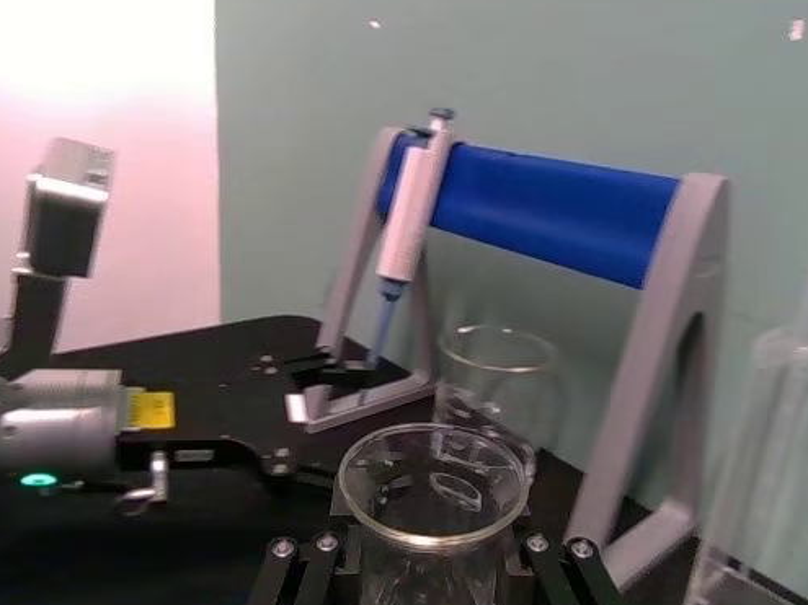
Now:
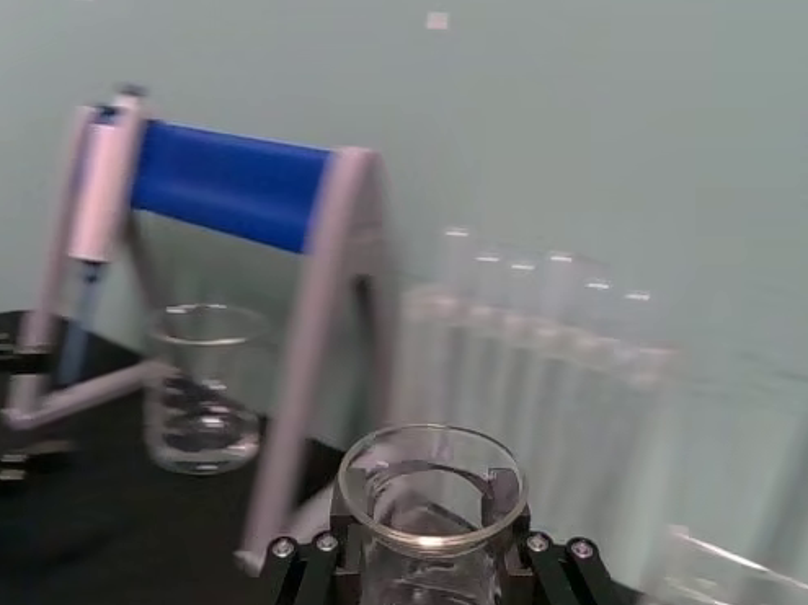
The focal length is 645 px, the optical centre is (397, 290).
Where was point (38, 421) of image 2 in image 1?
[320, 426]
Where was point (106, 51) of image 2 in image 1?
[394, 75]
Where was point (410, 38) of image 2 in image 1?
[758, 51]
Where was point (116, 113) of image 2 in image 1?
[429, 136]
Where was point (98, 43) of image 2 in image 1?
[386, 67]
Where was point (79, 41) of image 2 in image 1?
[366, 67]
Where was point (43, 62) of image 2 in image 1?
[328, 87]
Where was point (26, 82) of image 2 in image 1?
[311, 106]
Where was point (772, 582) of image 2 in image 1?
out of view
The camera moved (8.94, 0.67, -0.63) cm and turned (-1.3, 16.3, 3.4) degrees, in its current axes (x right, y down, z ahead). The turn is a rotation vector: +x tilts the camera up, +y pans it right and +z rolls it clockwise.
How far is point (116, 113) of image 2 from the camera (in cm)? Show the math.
In image 1: (429, 136)
Lens distortion: small
Without the rotation = (429, 136) rotated by (1.3, -16.3, -3.4) degrees = (232, 120)
Shift in x = 232 - 116 = 116 px
Pixels from centre = 232 - 397 = -165 px
Depth = (focal length · move right - pixels from centre · move ahead) / shift = (645 · 8.94 - (-165) · (-0.63)) / 116 = (5766.3 - 103.95) / 116 = 5662.35 / 116 = 48.8 cm
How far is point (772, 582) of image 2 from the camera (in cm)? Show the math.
In image 1: out of view, so can't triangulate
Estimated depth ≈ 38.1 cm
